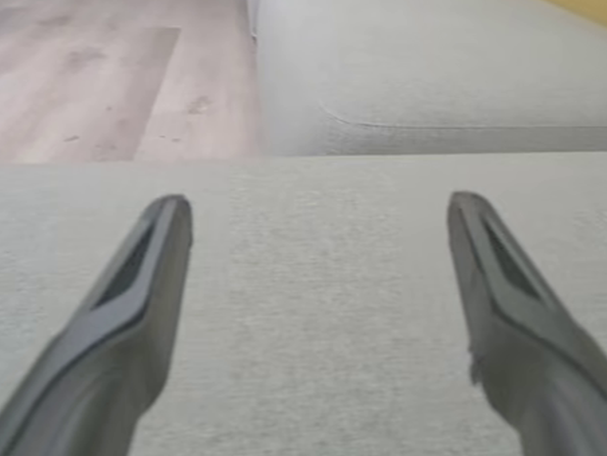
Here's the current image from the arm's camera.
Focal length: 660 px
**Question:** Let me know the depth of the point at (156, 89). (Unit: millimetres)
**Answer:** 1705 mm

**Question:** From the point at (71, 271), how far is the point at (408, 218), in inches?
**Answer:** 7.1 in

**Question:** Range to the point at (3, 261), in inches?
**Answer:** 13.0 in

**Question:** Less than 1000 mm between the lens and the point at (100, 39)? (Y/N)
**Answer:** N

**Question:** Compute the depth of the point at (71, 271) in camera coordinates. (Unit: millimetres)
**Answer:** 324 mm

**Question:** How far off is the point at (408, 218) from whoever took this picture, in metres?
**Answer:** 0.371 m

